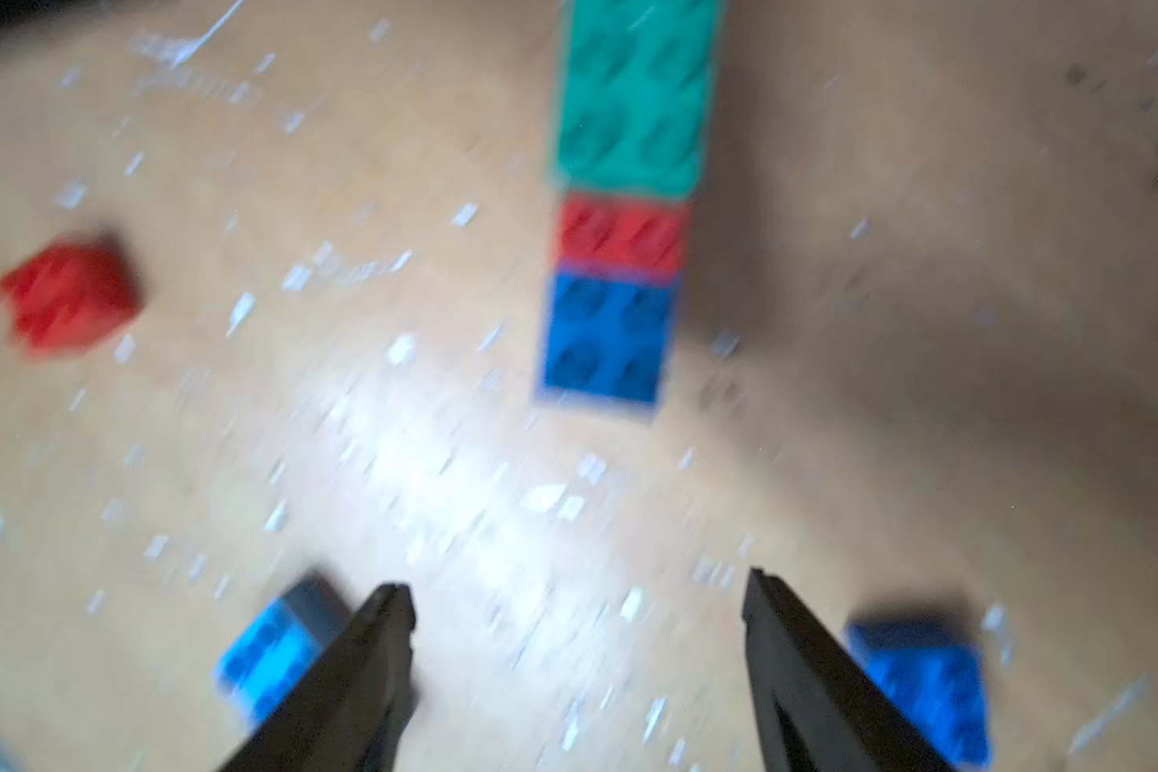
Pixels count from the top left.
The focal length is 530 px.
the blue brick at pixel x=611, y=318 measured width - 2.9 centimeters.
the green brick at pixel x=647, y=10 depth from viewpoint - 11.2 centimeters.
